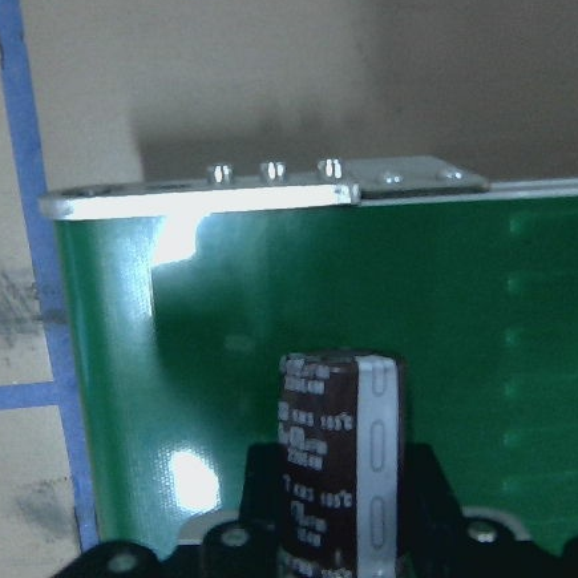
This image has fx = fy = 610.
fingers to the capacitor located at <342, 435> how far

~3.9cm

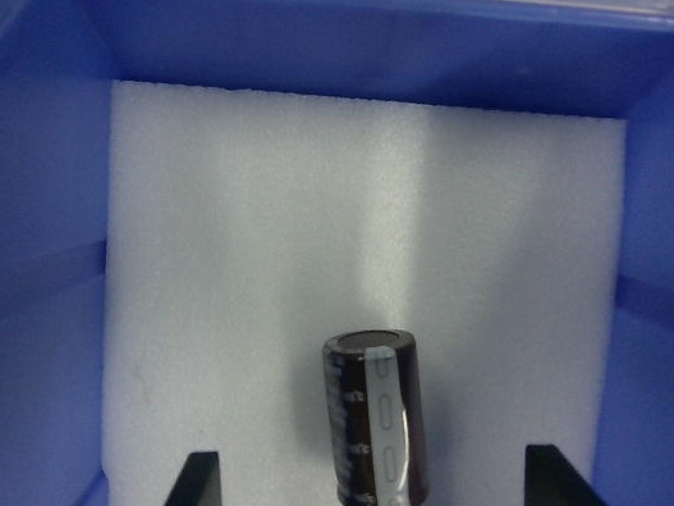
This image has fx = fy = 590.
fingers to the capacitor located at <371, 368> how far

~3.0cm

